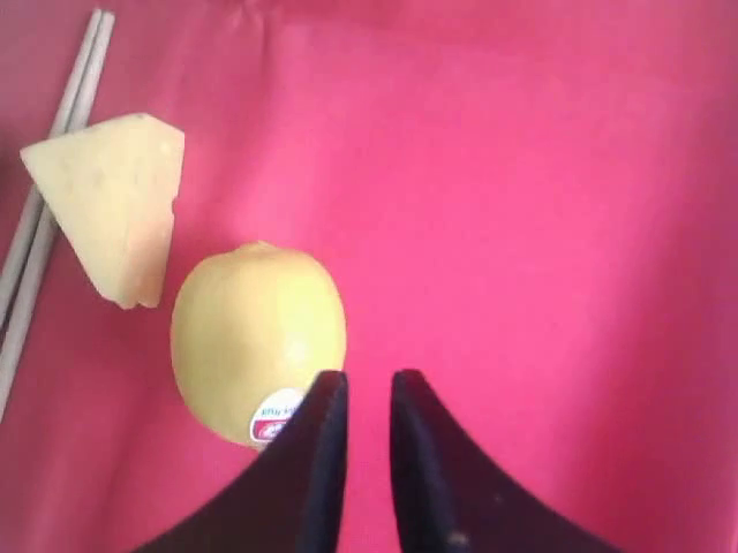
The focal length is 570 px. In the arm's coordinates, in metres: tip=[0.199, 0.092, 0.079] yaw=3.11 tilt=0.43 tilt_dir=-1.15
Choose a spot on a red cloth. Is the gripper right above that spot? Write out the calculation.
Red cloth: at (505, 173)
Spot straight below the gripper: (409, 346)
Error right in the picture: about 0.034 m
Error up in the picture: about 0.066 m
Picture right, in the arm's axes = (cos(yaw), sin(yaw)) = (cos(3.11), sin(3.11)) = (-1.000, 0.032)
Picture up, in the arm's axes = (-sin(yaw), cos(yaw)) = (-0.032, -1.000)
Move = error right * picture right + error up * picture up = 0.034 * (-1.000, 0.032) + 0.066 * (-0.032, -1.000) = (-0.036, -0.065) m
New position = tip + move = (0.199, 0.092) + (-0.036, -0.065) = (0.163, 0.027) m
Distance to move = sqrt((-0.036)^2 + (-0.065)^2) = 0.074 m
Lined up (within 0.02 m)? 0.074 >= 0.02, so no
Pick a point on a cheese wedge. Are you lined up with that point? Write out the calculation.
Cheese wedge: at (106, 177)
Spot straight below the gripper: (409, 346)
Error right in the picture: about -0.107 m
Error up in the picture: about 0.060 m
Picture right, in the arm's axes = (cos(yaw), sin(yaw)) = (cos(3.11), sin(3.11)) = (-1.000, 0.032)
Picture up, in the arm's axes = (-sin(yaw), cos(yaw)) = (-0.032, -1.000)
Move = error right * picture right + error up * picture up = -0.107 * (-1.000, 0.032) + 0.060 * (-0.032, -1.000) = (0.105, -0.063) m
New position = tip + move = (0.199, 0.092) + (0.105, -0.063) = (0.304, 0.029) m
Distance to move = sqrt(0.105^2 + (-0.063)^2) = 0.122 m
Lined up (within 0.02 m)? 0.122 >= 0.02, so no
